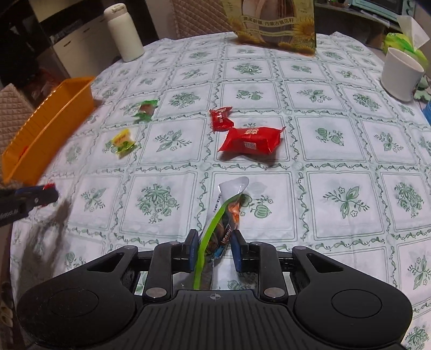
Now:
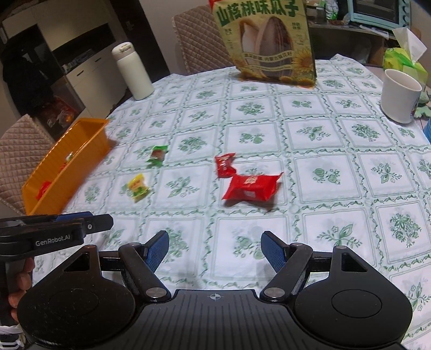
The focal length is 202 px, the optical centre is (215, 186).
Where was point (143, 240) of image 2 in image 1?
[127, 198]
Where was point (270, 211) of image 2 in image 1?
[272, 166]
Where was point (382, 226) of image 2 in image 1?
[387, 192]
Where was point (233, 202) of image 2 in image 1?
[230, 156]
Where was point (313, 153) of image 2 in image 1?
[315, 113]
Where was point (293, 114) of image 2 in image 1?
[292, 76]
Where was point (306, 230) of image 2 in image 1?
[311, 189]
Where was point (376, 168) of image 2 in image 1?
[378, 136]
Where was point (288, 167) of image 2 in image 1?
[289, 124]
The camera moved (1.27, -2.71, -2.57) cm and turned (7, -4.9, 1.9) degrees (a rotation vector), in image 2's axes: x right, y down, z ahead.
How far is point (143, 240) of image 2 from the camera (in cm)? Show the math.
Match in image 1: (127, 198)
Lens distortion: too large to triangulate
Depth by eye ≈ 25.0 cm
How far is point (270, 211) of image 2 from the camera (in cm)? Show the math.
Match in image 1: (272, 166)
Lens distortion: small
Corrected for the turn = (272, 166) rotated by (-7, 4.9, -1.9) degrees = (291, 188)
Disparity in y = 188 - 211 = -23 px
Pixels from centre = 188 - 186 = 2 px
Depth = (focal length · move down - pixels from centre · move ahead) / disparity = (202 · (-2.71) - 2 · (-2.57)) / (-23) = (-547.42 - (-5.14)) / (-23) = -542.28 / (-23) = 23.6 cm
